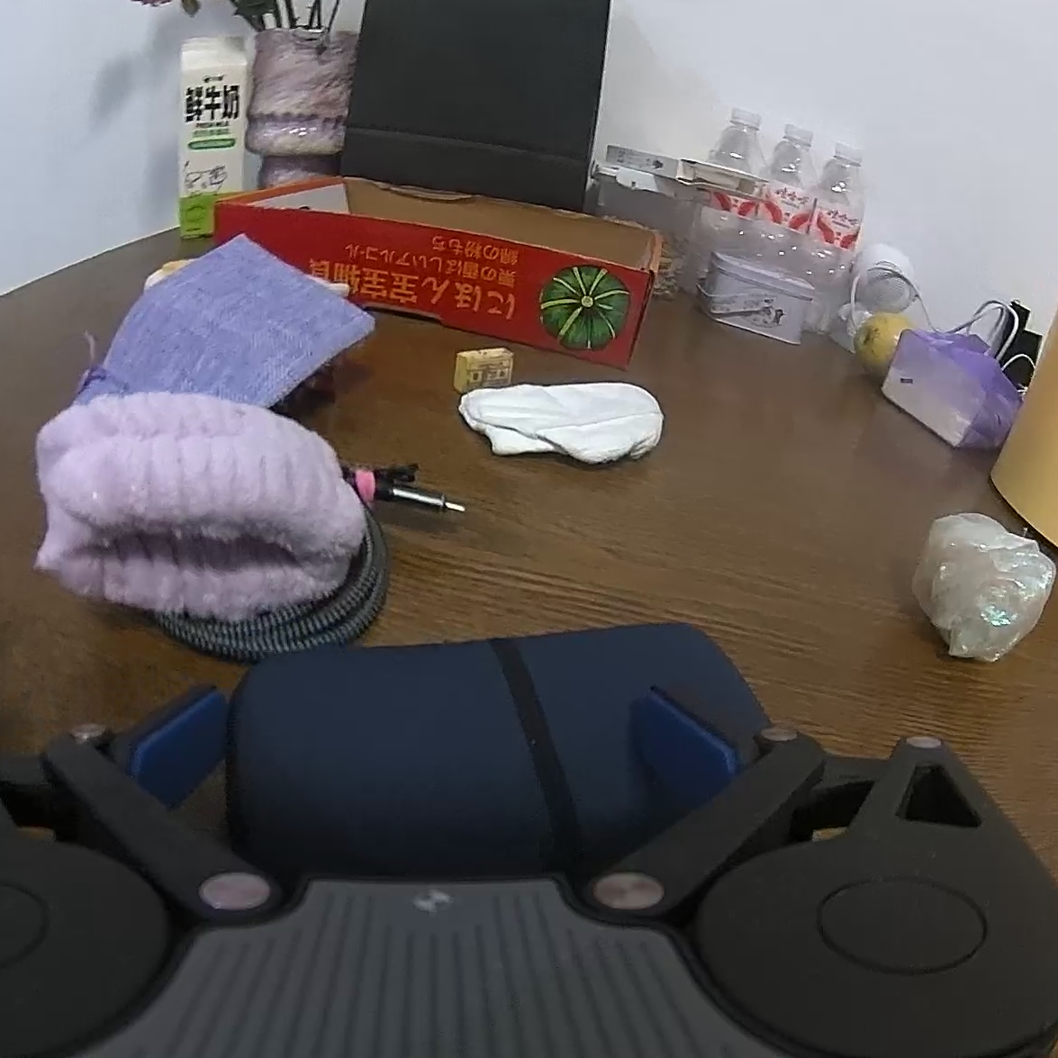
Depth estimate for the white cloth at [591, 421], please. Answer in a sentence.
Its depth is about 0.321 m.

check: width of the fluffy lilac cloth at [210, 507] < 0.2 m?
yes

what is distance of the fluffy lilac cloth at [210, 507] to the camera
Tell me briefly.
Roughly 0.165 m from the viewpoint.

